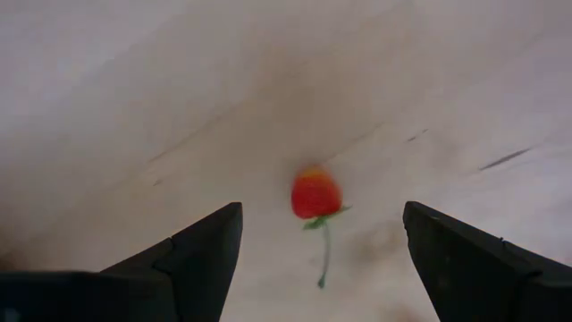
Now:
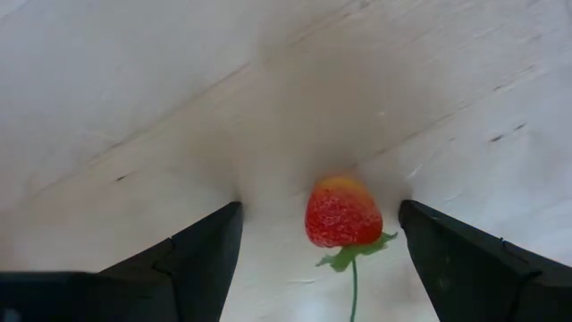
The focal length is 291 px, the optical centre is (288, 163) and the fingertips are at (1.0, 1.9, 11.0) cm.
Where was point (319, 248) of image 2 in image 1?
[301, 219]
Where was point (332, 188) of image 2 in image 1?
[308, 176]
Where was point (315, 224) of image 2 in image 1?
[297, 200]
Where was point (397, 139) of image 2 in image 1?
[349, 142]
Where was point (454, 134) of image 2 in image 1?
[384, 137]
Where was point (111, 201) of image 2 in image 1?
[149, 199]
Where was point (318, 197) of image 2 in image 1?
[298, 182]
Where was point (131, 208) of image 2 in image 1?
[164, 203]
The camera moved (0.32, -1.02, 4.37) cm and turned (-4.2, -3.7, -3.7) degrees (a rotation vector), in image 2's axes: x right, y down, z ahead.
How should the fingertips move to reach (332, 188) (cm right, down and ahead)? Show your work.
Same point in image 1: (308, 176)
Lens distortion: small
With the camera's turn undone = (308, 176) rotated by (4.2, 3.7, 3.7) degrees = (327, 157)
Shift in y = 157 - 188 = -31 px
Pixels from centre = 157 - 163 = -6 px
Depth = (focal length · move down - pixels from centre · move ahead) / shift = (291 · (-1.02) - (-6) · 4.37) / (-31) = (-296.82 - (-26.22)) / (-31) = -270.6 / (-31) = 8.7 cm
Right of the camera = (x - centre x) · depth / focal length = (332 - 288) · 8.7 / 291 = 1.3 cm
Down from the camera = (y - centre y) · depth / focal length = (188 - 163) · 8.7 / 291 = 0.7 cm
Offset = (right, down, depth) - fingertips = (1.3, 0.7, 8.7) - (1.0, 1.9, 11.0) = (0.3, -1.2, -2.3) cm
Between the fingers? no
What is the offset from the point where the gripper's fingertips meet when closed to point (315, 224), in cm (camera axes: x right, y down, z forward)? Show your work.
Same point in image 1: (297, 200)
Lens distortion: small
With the camera's turn undone = (297, 200) rotated by (4.2, 3.7, 3.7) degrees = (314, 180)
Shift in y = 180 - 224 = -44 px
Pixels from centre = 180 - 163 = 17 px
Depth = (focal length · move down - pixels from centre · move ahead) / shift = (291 · (-1.02) - 17 · 4.37) / (-44) = (-296.82 - 74.29) / (-44) = -371.11 / (-44) = 8.4 cm
Right of the camera = (x - centre x) · depth / focal length = (315 - 288) · 8.4 / 291 = 0.8 cm
Down from the camera = (y - centre y) · depth / focal length = (224 - 163) · 8.4 / 291 = 1.8 cm
Offset = (right, down, depth) - fingertips = (0.8, 1.8, 8.4) - (1.0, 1.9, 11.0) = (-0.2, -0.1, -2.6) cm
Between the fingers? yes
